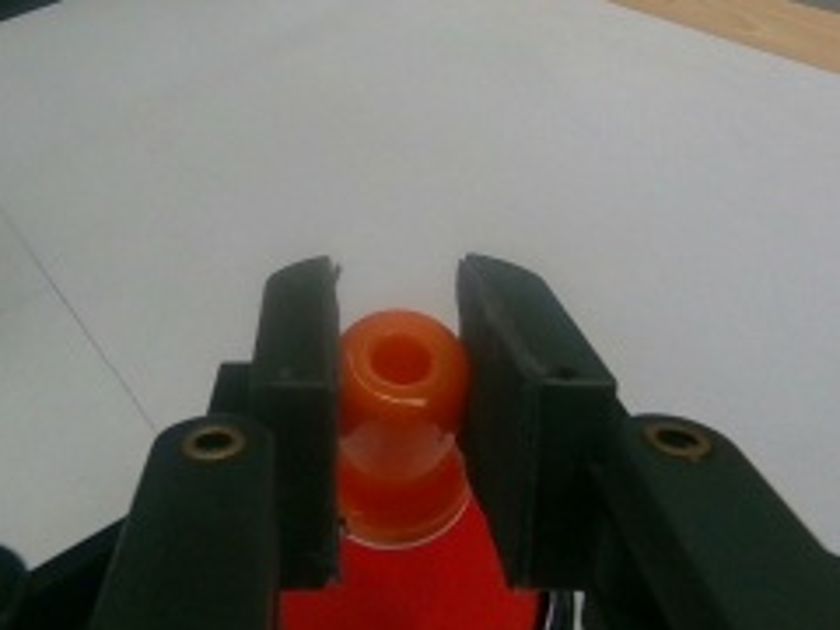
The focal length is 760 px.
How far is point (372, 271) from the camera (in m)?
0.25
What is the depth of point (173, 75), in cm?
36.7
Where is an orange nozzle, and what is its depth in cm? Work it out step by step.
Pixel: (400, 474)
Edges: (402, 313), (402, 544)
Span in pixels = 544 − 313 = 231 px
Real span ≈ 3.2 cm
Distance from the camera = focal length × real span / span in pixels = 760 × 3.2 / 231 = 10.5 cm
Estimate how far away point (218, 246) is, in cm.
26.8
